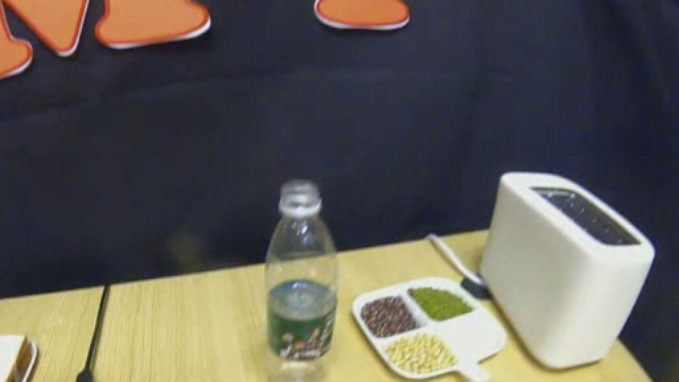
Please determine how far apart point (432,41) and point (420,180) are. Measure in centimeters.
25.4 cm.
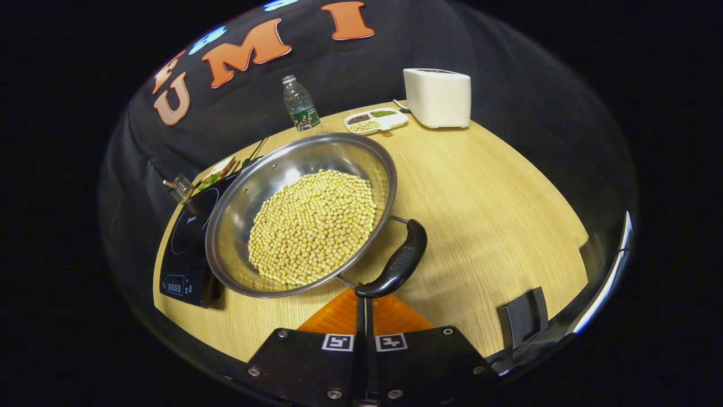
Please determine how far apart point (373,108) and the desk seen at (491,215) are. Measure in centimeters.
52.1 cm.
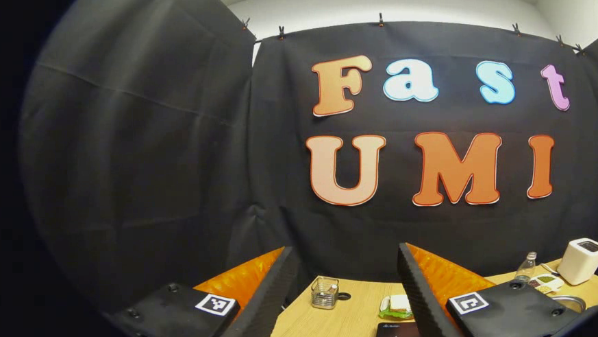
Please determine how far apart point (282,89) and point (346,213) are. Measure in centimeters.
79.7 cm.
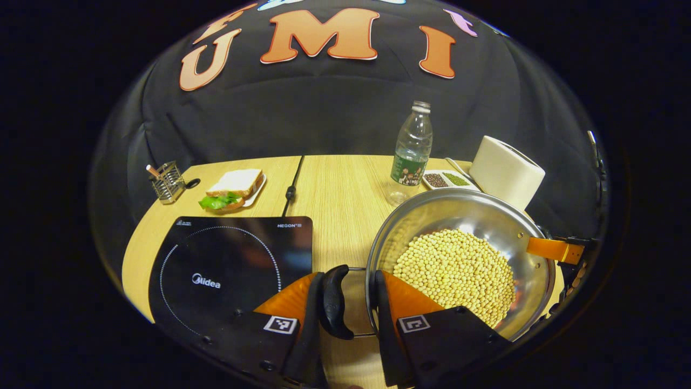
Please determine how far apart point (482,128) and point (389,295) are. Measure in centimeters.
80.4 cm.
